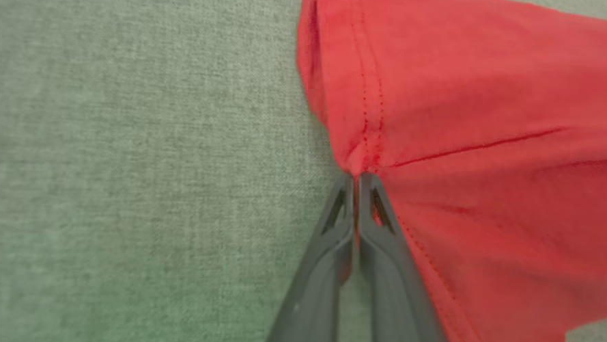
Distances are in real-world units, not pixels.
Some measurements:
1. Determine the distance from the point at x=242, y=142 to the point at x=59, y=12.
About 7.3 centimeters.
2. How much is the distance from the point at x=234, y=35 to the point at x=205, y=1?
About 1.8 centimeters.
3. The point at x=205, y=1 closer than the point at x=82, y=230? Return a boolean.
False
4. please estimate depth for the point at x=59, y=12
About 11.7 centimeters.
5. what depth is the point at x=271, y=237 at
About 10.9 centimeters.
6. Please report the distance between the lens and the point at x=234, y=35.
About 12.7 centimeters.
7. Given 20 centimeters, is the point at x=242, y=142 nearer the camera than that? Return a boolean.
True
